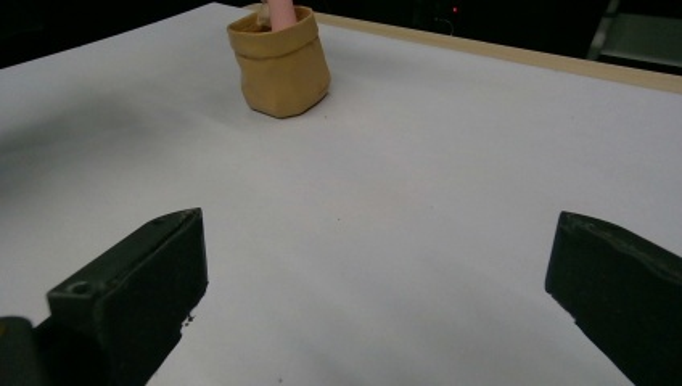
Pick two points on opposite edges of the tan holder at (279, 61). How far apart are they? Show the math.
Actual size ≈ 7.3 cm
Opposite edges: (239, 68), (320, 48)
Size in the image = sqrt((320 - 239)^2 + (68 - 48)^2) = 83 px
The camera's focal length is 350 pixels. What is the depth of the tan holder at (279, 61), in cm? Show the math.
Distance from the camera = focal length * actual size / size in the image = 350 * 7.3 / 83 = 30.8 cm
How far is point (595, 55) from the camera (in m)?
1.322
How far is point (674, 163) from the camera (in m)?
0.238
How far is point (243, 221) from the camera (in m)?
0.232
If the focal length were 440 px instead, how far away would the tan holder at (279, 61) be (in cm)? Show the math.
Distance from the camera = focal length * actual size / size in the image = 440 * 7.3 / 83 = 38.7 cm
